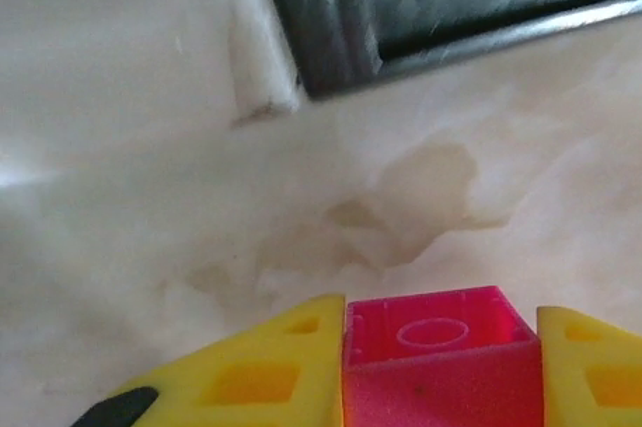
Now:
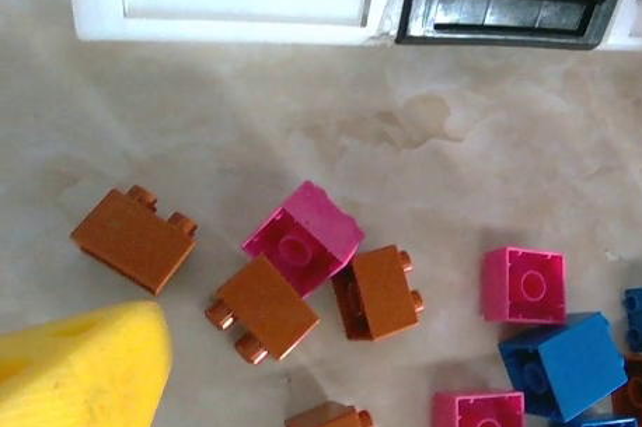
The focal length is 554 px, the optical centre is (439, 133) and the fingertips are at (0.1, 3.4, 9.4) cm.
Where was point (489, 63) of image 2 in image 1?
[556, 42]
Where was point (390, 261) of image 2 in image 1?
out of view
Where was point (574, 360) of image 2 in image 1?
out of view
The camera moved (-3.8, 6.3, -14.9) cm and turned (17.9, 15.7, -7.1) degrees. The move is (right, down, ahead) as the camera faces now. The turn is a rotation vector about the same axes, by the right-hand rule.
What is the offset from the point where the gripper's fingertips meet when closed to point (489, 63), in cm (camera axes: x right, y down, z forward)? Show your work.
Match in image 1: (556, 42)
Lens distortion: small
With the camera's turn undone = (556, 42) rotated by (-17.9, -15.7, 7.1) degrees = (401, 223)
Disparity in y = 223 - 63 = 160 px
Pixels from centre = 223 - 133 = 90 px
Depth = (focal length * move down - pixels from centre * move ahead) / disparity = (554 * 6.3 - 90 * (-14.9)) / 160 = (3490.2 - (-1341)) / 160 = 4831.2 / 160 = 30.2 cm
Right of the camera = (x - centre x) * depth / focal length = (489 - 439) * 30.2 / 554 = 2.7 cm
Down from the camera = (y - centre y) * depth / focal length = (63 - 133) * 30.2 / 554 = -3.8 cm
Offset = (right, down, depth) - fingertips = (2.7, -3.8, 30.2) - (0.1, 3.4, 9.4) = (2.6, -7.2, 20.8) cm
Between the fingers? no
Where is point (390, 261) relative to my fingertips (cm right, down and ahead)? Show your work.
Match in image 1: out of view, so can't triangulate
Depth ≈ 20.9 cm
Right of the camera = (x - centre x) * depth / focal length = (390 - 439) * 20.9 / 554 = -1.8 cm
Down from the camera = (y - centre y) * depth / focal length = (261 - 133) * 20.9 / 554 = 4.8 cm
Offset = (right, down, depth) - fingertips = (-1.8, 4.8, 20.9) - (0.1, 3.4, 9.4) = (-1.9, 1.4, 11.5) cm
Between the fingers? no
